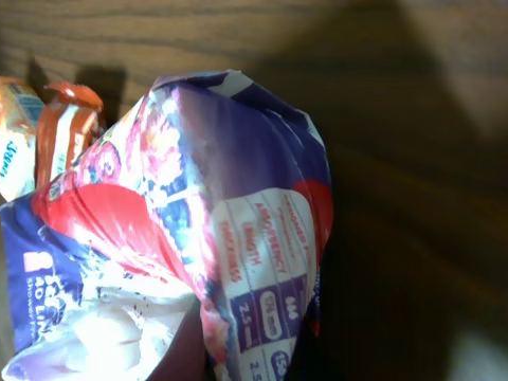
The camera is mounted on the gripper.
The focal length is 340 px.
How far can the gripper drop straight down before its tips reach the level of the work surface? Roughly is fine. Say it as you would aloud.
Three centimetres

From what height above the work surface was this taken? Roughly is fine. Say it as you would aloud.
Ten centimetres

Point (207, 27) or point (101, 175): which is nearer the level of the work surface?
Point (207, 27)

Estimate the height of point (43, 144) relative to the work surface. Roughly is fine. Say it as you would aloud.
Two centimetres

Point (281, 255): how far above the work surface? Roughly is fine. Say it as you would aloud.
Four centimetres

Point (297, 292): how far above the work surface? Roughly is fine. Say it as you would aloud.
Four centimetres

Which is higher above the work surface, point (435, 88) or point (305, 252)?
Point (305, 252)

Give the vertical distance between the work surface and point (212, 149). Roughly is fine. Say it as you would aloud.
Five centimetres

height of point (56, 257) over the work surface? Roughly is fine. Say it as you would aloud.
Six centimetres

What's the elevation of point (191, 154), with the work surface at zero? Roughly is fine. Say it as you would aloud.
Five centimetres

